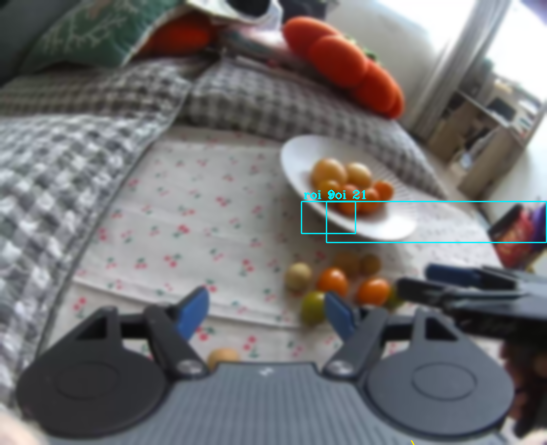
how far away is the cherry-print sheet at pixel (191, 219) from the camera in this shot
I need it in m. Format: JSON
{"answer_m": 0.266}
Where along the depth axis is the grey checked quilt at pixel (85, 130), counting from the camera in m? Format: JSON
{"answer_m": 0.232}
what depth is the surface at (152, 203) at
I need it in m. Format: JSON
{"answer_m": 0.264}
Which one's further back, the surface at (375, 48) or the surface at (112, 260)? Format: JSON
{"answer": "surface at (375, 48)"}
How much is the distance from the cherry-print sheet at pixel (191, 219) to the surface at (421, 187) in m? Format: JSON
{"answer_m": 0.467}
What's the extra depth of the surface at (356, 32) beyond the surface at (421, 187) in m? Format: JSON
{"answer_m": 1.102}
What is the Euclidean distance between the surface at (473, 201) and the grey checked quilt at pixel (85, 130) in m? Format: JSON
{"answer_m": 2.380}
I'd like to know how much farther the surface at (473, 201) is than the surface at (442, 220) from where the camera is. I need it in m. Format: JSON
{"answer_m": 1.143}
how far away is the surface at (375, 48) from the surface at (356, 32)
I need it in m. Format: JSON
{"answer_m": 0.217}
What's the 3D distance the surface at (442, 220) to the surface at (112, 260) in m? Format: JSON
{"answer_m": 0.567}
